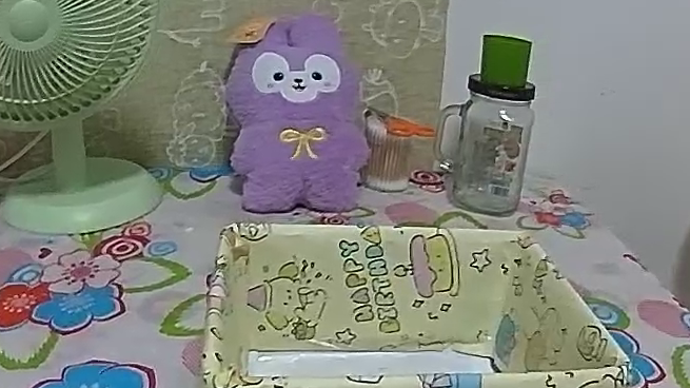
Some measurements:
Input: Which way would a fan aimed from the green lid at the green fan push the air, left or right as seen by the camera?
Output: Left.
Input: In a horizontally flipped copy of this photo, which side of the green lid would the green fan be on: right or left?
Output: Right.
